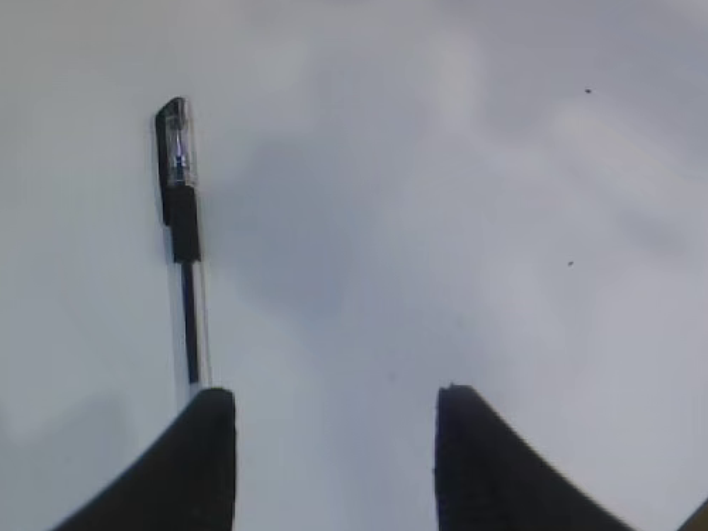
Q: Estimate depth: point (102,157). Answer in centimetres. Just the number.
A: 27.3
Q: Quick one: point (585,125) nearer the lens than point (197,412)? Answer yes or no.
A: no
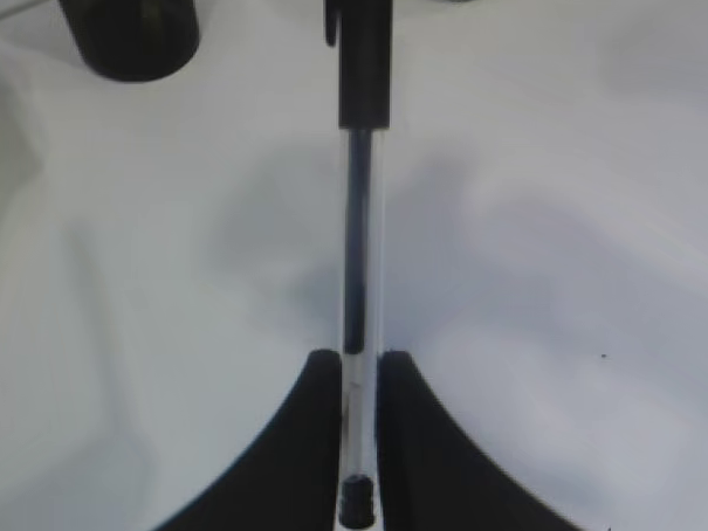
Q: Estimate depth: point (62,209). Answer in centimetres. Just the number.
A: 32.7
Q: Quick one: point (659,509) nearer the lens than point (428,519)? Answer yes or no.
A: no
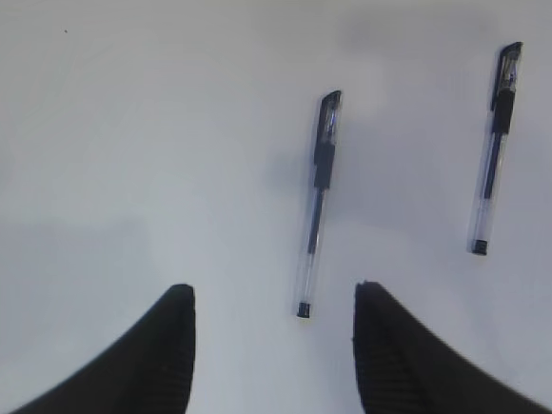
Q: Estimate depth: point (10,315). Answer in centimetres. Just the number.
A: 29.1
